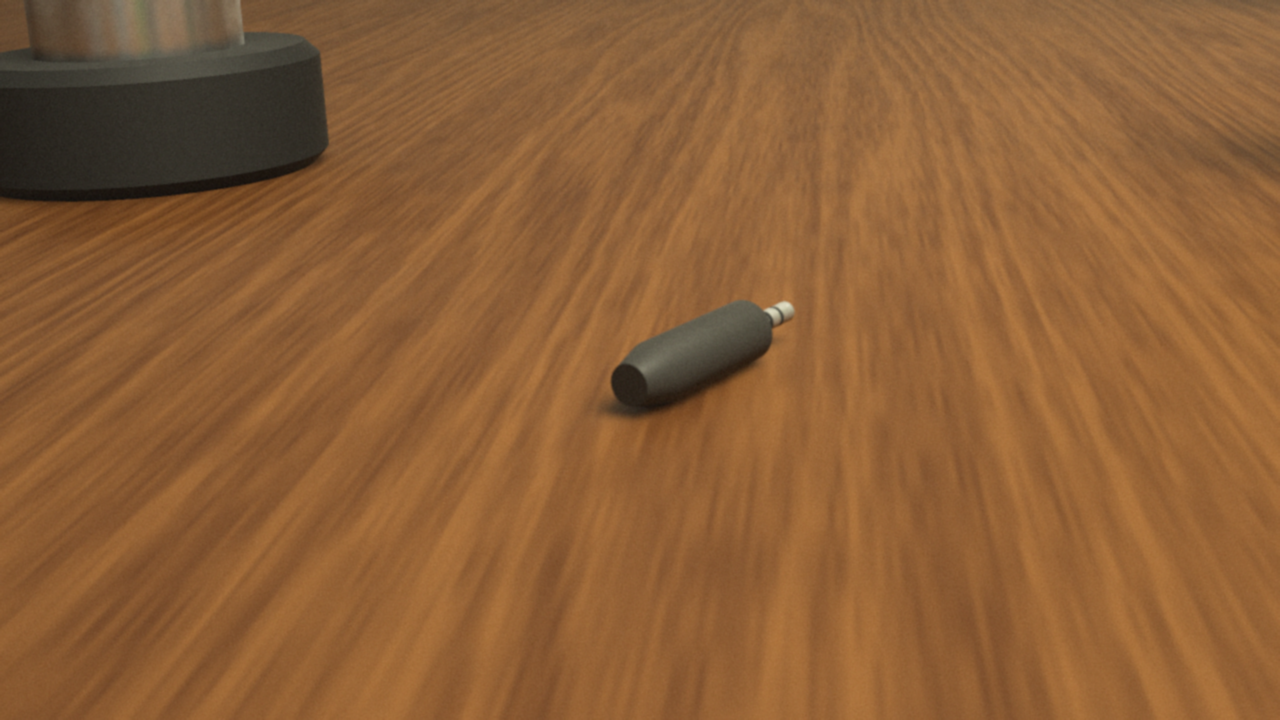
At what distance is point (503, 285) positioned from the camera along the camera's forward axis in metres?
0.35

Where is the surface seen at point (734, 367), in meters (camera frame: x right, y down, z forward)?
(0.015, 0.001, 0.282)

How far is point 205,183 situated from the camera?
0.47 metres

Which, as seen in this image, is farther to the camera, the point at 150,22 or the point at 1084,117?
the point at 1084,117

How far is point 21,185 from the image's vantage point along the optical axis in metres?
0.47

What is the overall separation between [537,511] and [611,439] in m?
0.03

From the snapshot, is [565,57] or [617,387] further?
[565,57]

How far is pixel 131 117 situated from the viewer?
460 mm

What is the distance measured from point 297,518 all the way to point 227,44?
29.2 centimetres

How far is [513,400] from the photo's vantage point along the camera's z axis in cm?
27.8

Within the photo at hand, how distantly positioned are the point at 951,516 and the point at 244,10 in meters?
0.95

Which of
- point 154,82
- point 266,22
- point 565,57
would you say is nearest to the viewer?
point 154,82

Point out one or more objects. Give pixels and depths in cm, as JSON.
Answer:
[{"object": "plug", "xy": [696, 353], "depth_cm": 27.1}]

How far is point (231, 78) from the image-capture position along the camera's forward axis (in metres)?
0.47

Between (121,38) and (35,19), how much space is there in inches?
1.11

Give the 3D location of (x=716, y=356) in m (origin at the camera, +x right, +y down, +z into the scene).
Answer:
(0.012, -0.001, 0.275)

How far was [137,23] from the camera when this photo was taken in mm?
474

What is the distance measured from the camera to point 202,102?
466mm
